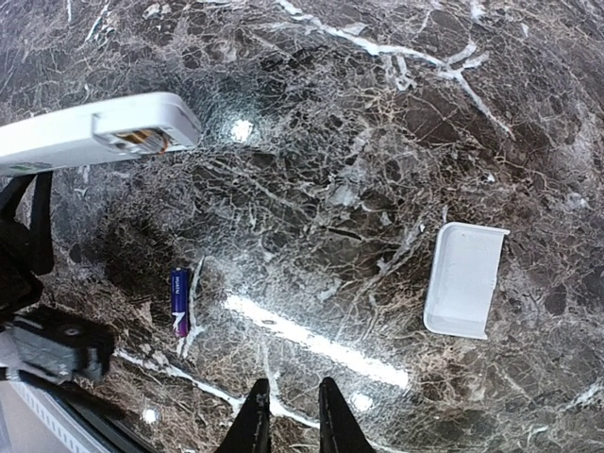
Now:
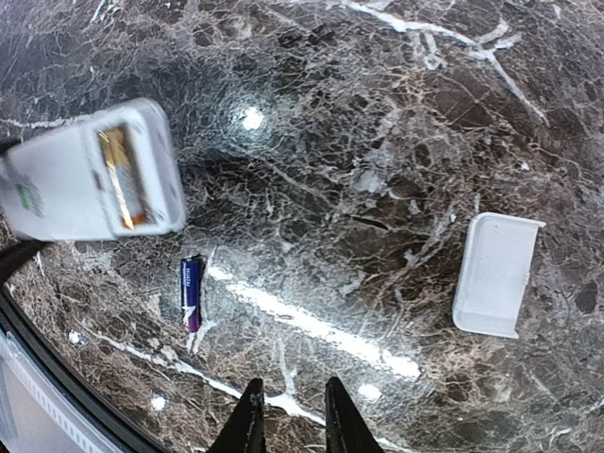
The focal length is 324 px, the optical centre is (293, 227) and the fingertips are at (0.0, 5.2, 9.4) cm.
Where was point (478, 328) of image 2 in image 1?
[449, 331]
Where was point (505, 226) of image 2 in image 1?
[471, 235]
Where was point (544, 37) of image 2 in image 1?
[511, 55]
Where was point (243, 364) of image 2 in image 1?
[230, 367]
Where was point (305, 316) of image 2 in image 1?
[286, 321]
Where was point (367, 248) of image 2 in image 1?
[342, 257]
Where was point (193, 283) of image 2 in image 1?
[182, 291]
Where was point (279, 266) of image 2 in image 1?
[262, 274]
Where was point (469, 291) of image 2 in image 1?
[439, 295]
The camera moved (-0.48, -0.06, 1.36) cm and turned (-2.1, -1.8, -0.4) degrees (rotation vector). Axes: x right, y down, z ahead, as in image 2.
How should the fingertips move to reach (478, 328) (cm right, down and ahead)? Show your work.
Match in image 1: (449, 331)
Lens distortion: too large to triangulate
Depth ≈ 12.8 cm
Right of the camera ≈ 8.6 cm
Down from the camera ≈ 4.7 cm
From the fingertips = (right, down, depth) - fingertips = (8.6, 4.7, 12.8) - (0.0, 5.2, 9.4) = (8.6, -0.5, 3.4) cm
Between the fingers? no
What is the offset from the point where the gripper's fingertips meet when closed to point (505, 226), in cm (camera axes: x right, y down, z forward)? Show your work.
Match in image 1: (471, 235)
Lens distortion: too large to triangulate
Depth ≈ 12.3 cm
Right of the camera ≈ 9.4 cm
Down from the camera ≈ 0.0 cm
From the fingertips = (right, down, depth) - fingertips = (9.4, 0.0, 12.3) - (0.0, 5.2, 9.4) = (9.4, -5.2, 2.9) cm
Between the fingers? no
